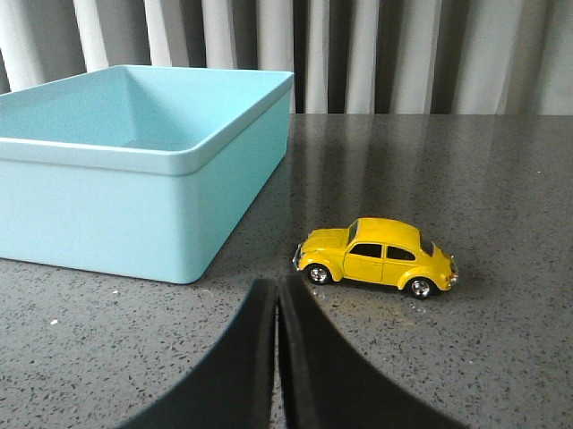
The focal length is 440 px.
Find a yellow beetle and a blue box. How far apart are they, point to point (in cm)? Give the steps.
Yellow beetle: at (374, 250), depth ≈ 29.1 cm
Blue box: at (134, 165), depth ≈ 26.8 cm
Difference across the image ≈ 16.0 cm
Depth difference = 29.1 − 26.8 = 2.3 cm
Total distance = √(difference across the image² + depth difference²) = √(16.0² + 2.3²) = 16.2 cm
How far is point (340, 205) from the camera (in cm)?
42.8
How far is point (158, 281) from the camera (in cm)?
31.6
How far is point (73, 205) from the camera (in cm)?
29.4
